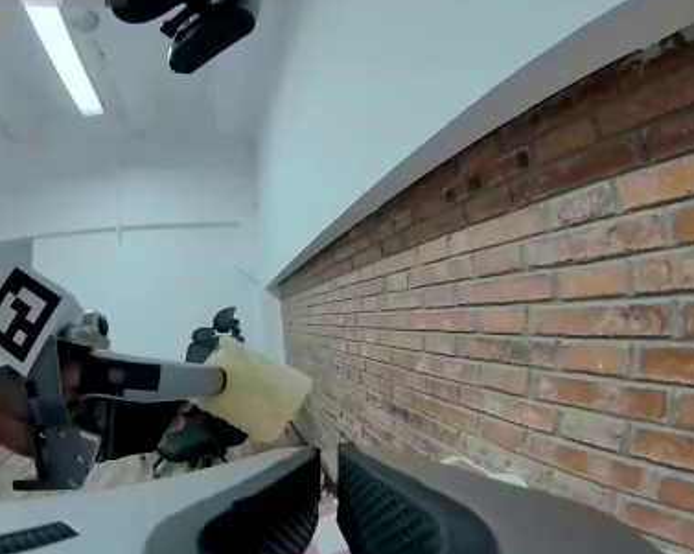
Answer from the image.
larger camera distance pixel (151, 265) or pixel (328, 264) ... Pixel (151, 265).
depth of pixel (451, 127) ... 1.5 ft.
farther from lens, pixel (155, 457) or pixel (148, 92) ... Pixel (148, 92).
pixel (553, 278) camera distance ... 1.4 ft.
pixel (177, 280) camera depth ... 8.3 ft.
